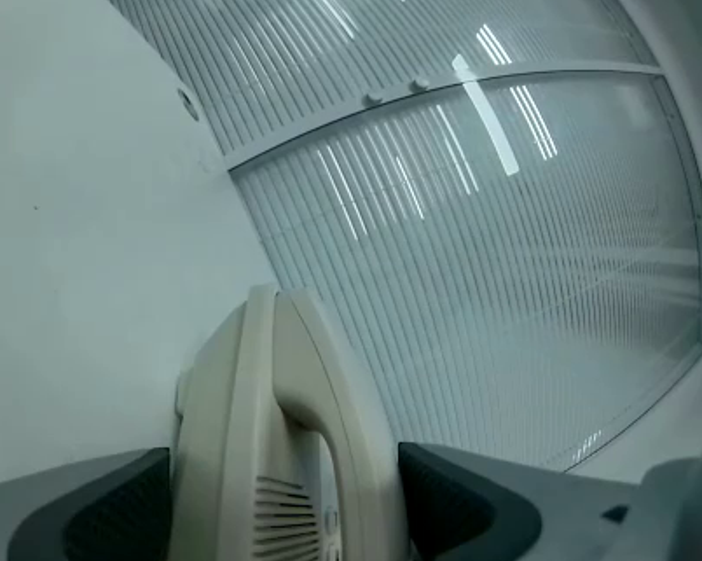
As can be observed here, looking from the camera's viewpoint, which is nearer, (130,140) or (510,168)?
(130,140)

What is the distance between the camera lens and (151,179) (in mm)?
190

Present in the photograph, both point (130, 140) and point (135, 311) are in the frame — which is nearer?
point (135, 311)

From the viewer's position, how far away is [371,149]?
21.46 inches

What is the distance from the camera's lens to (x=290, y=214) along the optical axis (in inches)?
21.17

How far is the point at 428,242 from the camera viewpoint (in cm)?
57.2

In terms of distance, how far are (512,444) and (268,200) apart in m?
0.897

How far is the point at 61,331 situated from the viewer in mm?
67

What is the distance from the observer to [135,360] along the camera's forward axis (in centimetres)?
10.2

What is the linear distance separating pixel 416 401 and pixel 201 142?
0.694 metres

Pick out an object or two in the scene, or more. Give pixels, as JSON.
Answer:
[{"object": "telephone", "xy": [278, 540]}]

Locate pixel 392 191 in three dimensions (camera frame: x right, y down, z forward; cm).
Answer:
(8.8, -18.6, 55.7)

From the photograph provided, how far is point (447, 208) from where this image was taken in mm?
571

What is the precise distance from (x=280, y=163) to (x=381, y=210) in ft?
0.762

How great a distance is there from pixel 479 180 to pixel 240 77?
0.566 meters

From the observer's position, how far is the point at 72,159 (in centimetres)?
10.0

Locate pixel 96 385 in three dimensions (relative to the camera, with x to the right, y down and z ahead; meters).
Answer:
(-0.106, 0.042, 0.073)

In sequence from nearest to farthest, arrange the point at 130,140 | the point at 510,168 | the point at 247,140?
the point at 130,140
the point at 247,140
the point at 510,168
